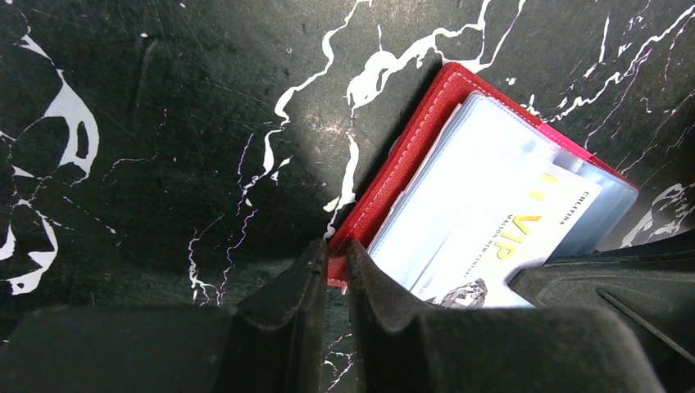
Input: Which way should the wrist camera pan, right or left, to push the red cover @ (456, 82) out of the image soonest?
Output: left
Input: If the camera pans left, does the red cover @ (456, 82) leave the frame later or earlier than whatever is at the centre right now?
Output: earlier
